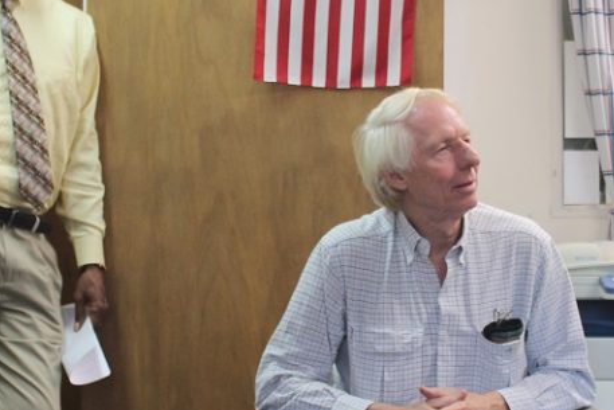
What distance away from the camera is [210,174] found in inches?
131

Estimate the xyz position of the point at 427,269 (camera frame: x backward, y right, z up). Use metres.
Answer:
(-2.49, 0.25, -0.13)

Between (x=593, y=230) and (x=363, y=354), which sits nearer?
(x=363, y=354)

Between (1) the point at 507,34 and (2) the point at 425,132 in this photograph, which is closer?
(2) the point at 425,132

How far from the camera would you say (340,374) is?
8.39 feet

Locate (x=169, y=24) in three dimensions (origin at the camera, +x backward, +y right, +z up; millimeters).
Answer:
(-3342, -378, 498)

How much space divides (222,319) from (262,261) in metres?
0.19

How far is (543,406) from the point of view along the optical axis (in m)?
2.35

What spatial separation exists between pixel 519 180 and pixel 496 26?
519mm

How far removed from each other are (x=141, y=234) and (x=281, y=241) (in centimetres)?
38

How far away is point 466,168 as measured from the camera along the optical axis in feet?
8.02

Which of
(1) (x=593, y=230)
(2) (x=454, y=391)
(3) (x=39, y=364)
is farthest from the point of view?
(1) (x=593, y=230)

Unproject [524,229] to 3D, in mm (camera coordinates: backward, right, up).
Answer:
(-2530, 461, -51)

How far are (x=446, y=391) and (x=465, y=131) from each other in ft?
1.76

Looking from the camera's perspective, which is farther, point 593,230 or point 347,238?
point 593,230

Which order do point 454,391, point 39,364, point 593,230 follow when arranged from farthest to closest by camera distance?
1. point 593,230
2. point 39,364
3. point 454,391

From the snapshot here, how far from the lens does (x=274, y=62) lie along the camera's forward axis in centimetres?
332

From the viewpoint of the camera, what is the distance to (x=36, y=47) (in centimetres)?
320

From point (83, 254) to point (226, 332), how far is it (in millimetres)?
440

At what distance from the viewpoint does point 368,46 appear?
332cm

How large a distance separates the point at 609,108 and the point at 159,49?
1.45 meters

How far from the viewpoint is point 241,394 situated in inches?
132

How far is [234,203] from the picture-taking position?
10.9ft
